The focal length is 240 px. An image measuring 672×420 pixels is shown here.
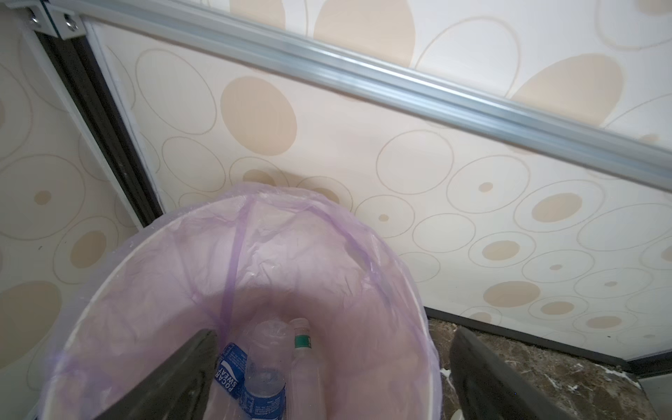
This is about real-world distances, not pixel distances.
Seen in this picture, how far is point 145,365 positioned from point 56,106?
0.316 metres

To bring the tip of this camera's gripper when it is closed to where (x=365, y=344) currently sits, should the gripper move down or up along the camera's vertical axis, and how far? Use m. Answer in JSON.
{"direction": "down", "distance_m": 0.104}

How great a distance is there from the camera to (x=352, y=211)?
41.6 centimetres

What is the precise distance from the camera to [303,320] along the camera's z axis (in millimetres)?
466

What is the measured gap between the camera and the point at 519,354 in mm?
531

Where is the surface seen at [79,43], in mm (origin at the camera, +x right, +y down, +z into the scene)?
(-293, -180, 270)

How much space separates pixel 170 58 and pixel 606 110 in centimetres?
49.4

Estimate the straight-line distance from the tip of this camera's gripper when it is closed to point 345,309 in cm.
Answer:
26.2

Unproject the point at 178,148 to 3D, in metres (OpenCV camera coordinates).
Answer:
(-0.248, -0.092, 0.376)

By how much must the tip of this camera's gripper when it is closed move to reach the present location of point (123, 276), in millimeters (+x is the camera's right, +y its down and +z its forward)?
(-164, -2, 90)

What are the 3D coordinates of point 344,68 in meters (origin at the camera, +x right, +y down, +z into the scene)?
(0.012, -0.136, 0.241)

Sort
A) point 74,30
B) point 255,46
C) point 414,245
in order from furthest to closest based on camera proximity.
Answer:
point 414,245
point 74,30
point 255,46

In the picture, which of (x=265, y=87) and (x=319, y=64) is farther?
(x=265, y=87)

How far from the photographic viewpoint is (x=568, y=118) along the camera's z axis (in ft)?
0.821

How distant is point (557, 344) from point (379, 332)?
636 mm

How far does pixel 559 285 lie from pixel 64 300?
86.9 centimetres

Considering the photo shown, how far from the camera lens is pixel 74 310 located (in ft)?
0.518

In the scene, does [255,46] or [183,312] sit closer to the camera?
[255,46]

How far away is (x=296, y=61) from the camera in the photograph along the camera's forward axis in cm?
24.2

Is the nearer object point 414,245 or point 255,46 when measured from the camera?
point 255,46

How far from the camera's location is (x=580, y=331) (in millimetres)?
563

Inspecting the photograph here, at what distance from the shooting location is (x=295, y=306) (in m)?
0.438

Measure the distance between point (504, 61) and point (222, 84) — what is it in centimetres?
31.8

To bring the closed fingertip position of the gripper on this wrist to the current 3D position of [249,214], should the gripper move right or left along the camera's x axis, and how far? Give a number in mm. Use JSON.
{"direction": "left", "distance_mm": 95}

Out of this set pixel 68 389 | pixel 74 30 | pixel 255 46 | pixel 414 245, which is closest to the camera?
pixel 68 389

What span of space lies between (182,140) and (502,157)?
45.9 cm

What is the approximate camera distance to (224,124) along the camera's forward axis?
0.334m
